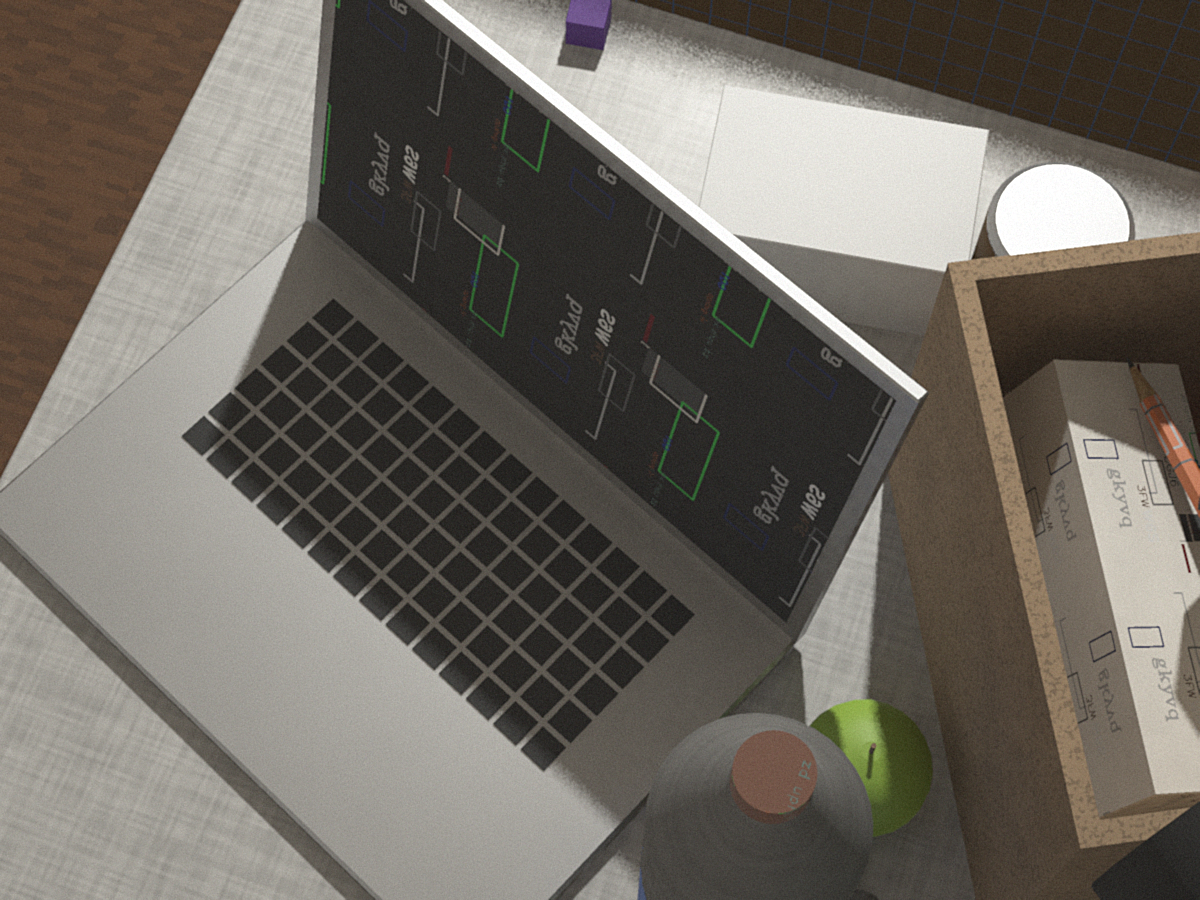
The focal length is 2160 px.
Prompt: Pick the farther one: the block near (588, 23) or the spot at pixel (1101, 137).
Response: The spot at pixel (1101, 137)

Prompt: Pick the farther one: the spot at pixel (87, 286) or the spot at pixel (857, 177).
Response: The spot at pixel (87, 286)

Prompt: Quick one: depth of the laptop near (469, 477)?
Response: 1126 mm

Prompt: How far does the camera sit from the box near (846, 200)?
Response: 1122 mm

